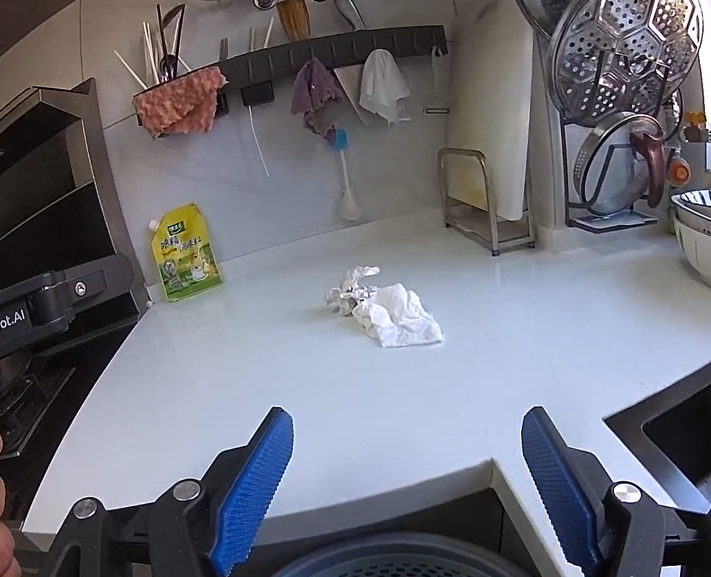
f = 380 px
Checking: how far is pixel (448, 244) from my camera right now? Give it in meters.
0.678

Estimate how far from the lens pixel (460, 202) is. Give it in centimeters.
77.0

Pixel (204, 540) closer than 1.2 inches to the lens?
no

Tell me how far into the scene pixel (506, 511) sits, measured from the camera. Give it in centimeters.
23.5

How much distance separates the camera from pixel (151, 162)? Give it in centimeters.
66.9

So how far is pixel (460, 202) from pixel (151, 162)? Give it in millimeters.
651

